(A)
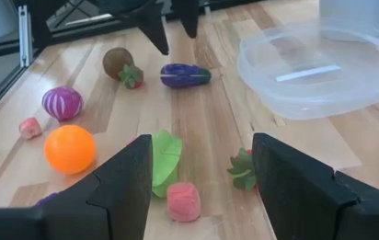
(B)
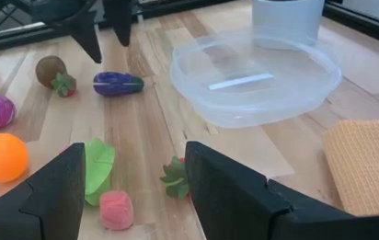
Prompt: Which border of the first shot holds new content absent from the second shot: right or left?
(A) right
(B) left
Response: B

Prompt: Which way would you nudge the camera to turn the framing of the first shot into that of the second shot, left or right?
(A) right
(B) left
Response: A

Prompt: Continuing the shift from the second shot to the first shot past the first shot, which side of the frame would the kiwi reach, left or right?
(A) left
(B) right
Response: B

